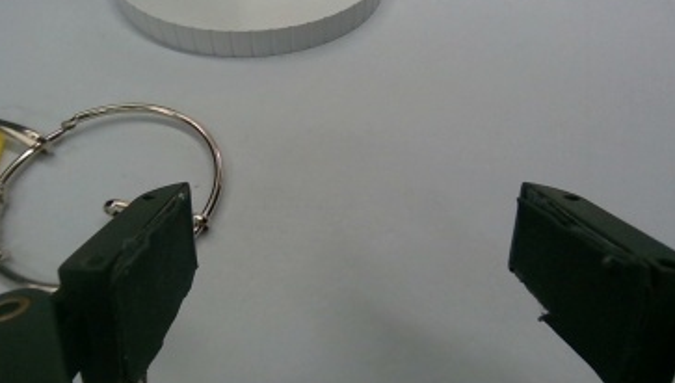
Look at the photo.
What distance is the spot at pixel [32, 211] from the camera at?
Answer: Approximately 15.0 cm.
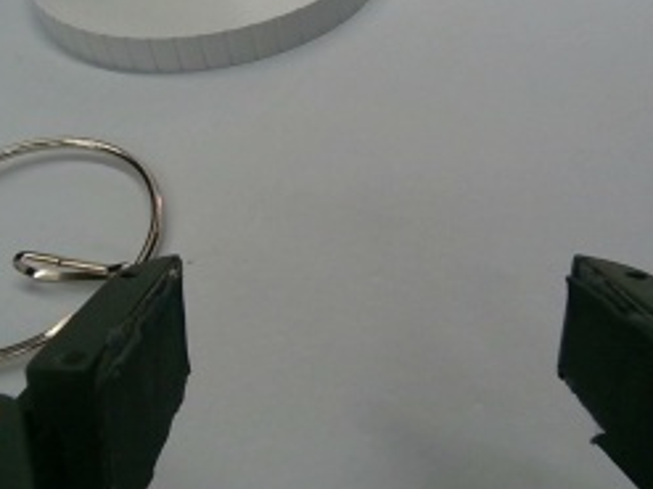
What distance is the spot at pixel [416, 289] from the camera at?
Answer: Approximately 16.3 cm.
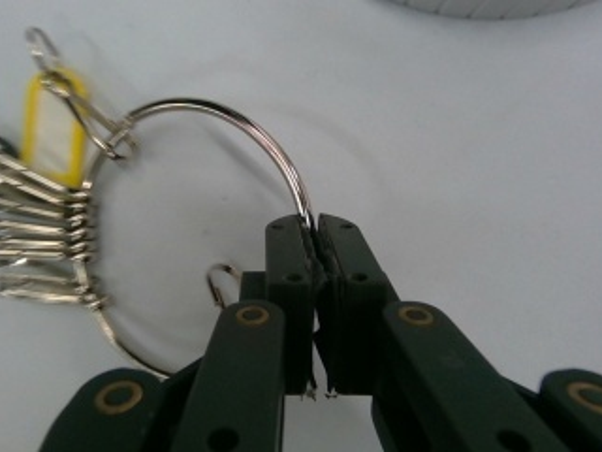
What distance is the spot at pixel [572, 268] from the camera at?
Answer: Approximately 13.9 cm.
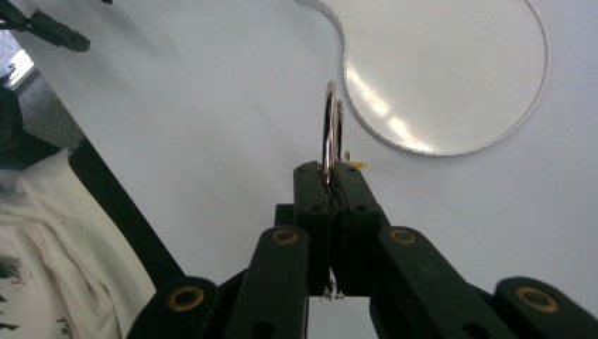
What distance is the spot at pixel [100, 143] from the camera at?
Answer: Approximately 33.8 cm.
